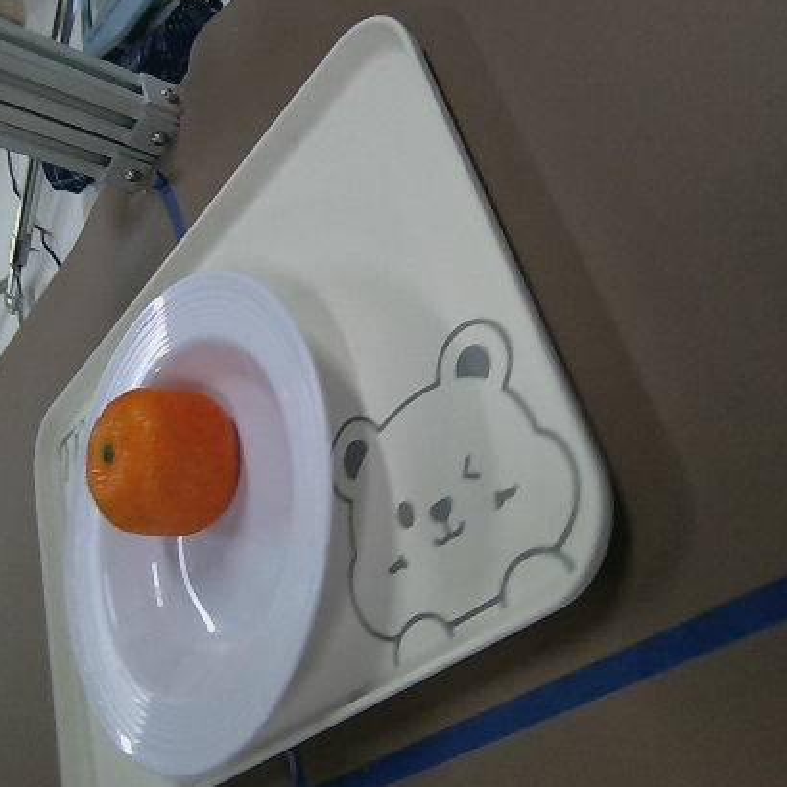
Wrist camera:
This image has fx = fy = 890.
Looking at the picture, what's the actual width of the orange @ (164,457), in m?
~0.071 m
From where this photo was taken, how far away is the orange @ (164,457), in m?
~0.397 m
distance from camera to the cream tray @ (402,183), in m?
~0.370 m
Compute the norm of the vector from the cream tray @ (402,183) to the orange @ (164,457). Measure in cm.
~15.9 cm
